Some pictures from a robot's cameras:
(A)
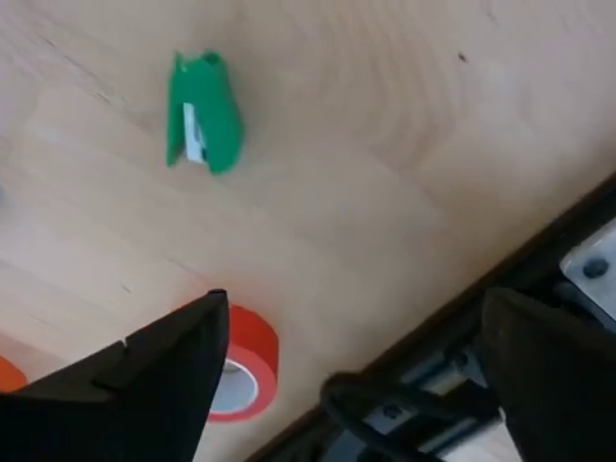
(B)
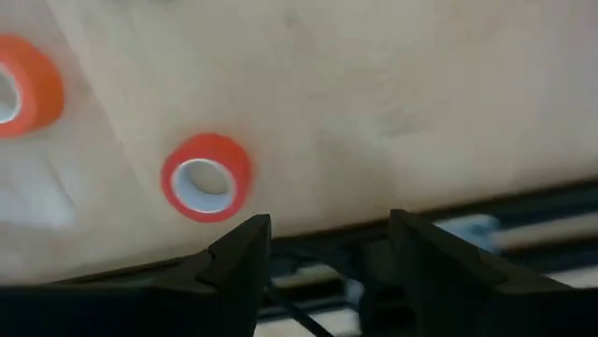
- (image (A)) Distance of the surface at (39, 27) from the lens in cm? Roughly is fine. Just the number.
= 13
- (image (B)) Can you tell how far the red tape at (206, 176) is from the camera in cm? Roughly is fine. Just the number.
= 22
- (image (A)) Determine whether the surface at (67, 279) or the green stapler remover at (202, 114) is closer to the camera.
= green stapler remover at (202, 114)
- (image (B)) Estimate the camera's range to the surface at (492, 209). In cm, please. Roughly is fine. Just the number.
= 22
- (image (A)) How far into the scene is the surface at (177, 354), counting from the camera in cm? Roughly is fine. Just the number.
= 7
